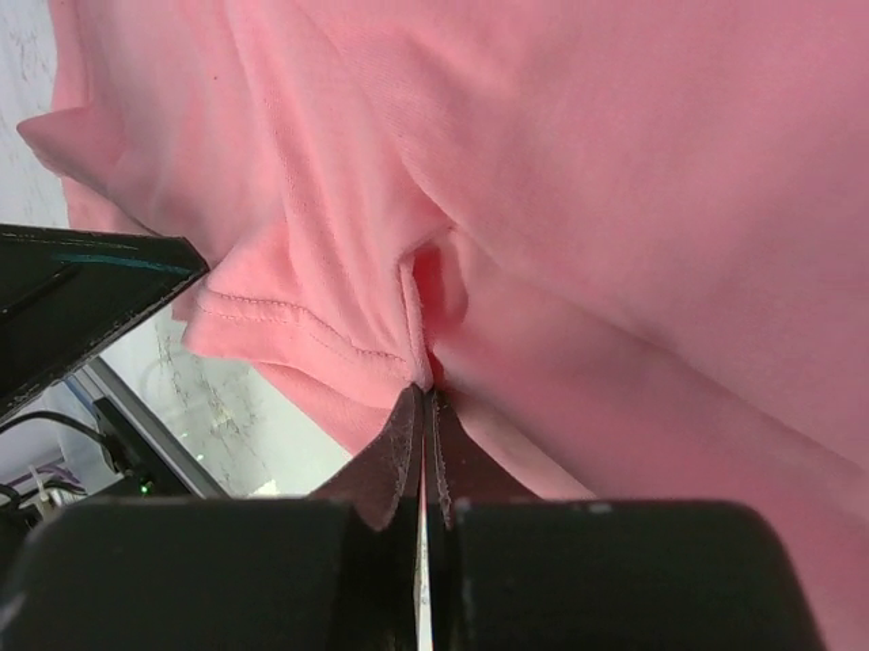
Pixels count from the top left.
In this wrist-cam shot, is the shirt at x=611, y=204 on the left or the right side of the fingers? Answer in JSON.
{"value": "right"}
